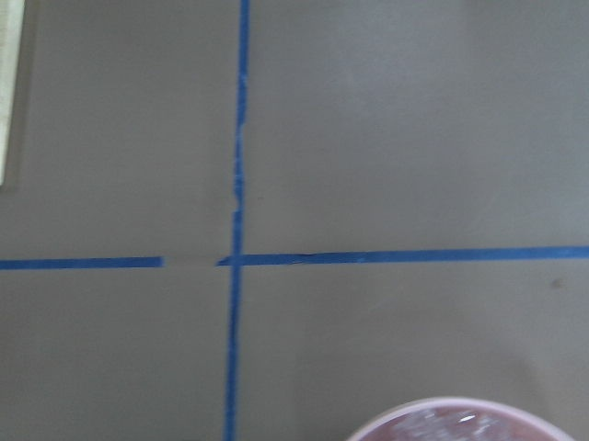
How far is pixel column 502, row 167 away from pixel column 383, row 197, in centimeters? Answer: approx 10.5 cm
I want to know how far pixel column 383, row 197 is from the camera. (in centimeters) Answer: About 38.3 cm from the camera.
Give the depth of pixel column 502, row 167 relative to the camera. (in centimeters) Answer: Maybe 37.1 cm.
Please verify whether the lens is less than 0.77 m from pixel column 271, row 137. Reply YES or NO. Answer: YES
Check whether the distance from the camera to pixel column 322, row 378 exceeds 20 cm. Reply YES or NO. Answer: YES
